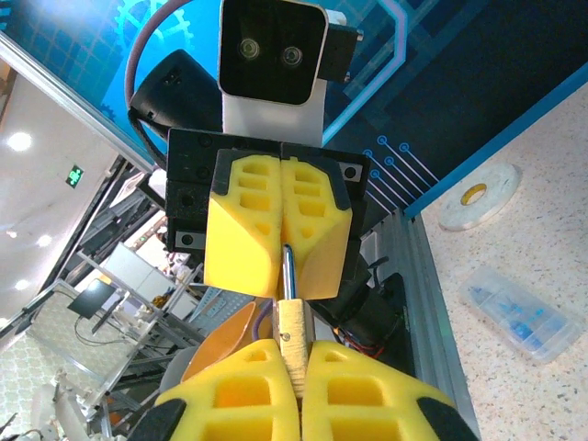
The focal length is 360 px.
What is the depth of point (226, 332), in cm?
89.4
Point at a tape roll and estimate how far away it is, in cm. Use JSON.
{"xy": [487, 190], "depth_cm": 49.6}
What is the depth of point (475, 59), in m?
0.580
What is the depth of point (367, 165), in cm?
18.8
